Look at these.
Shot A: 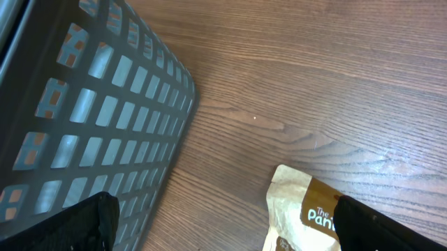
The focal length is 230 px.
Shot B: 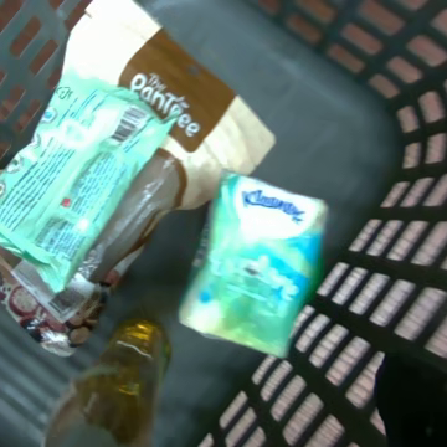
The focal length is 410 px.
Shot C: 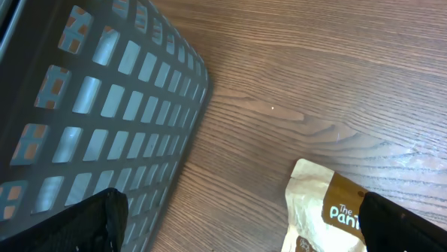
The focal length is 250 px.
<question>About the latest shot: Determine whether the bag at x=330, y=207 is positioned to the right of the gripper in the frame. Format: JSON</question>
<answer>{"answer": true}</answer>
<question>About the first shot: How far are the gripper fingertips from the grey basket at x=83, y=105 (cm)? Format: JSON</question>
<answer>{"answer_cm": 13.2}</answer>
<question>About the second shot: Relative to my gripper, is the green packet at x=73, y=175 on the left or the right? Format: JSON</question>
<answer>{"answer": "left"}</answer>
